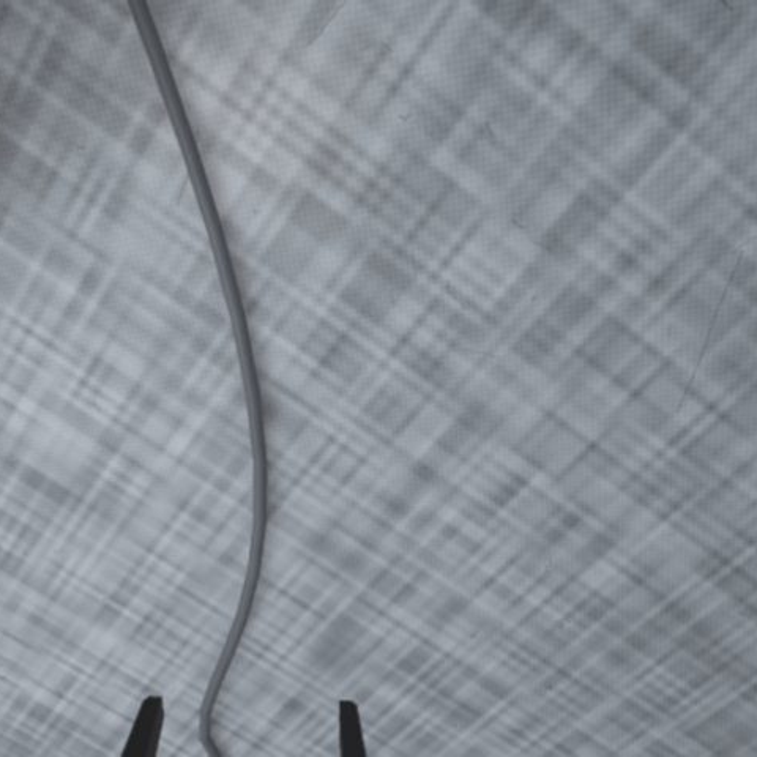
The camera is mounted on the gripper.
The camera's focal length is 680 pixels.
From the end effector fingertips to the spot at pixel (475,167) it is 145 mm.
The gap from the gripper tips to the spot at pixel (611,352) is around 148 mm.
The horizontal offset in the image from the tool tip to the spot at pixel (55,653) is 91 mm to the left.
The axial distance from the jaws to the spot at pixel (55,653) is 114 mm.
